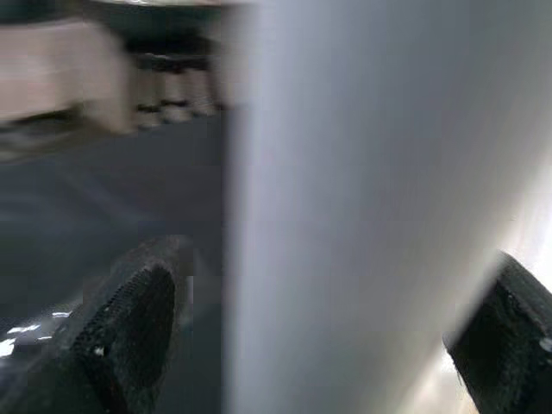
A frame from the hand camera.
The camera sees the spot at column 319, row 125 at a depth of 6.1 cm.
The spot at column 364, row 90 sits 5.7 cm from the camera.
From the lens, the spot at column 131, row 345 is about 6.7 cm away.
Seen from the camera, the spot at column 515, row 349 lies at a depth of 6.7 cm.
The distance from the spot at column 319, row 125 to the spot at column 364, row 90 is 0.9 cm.
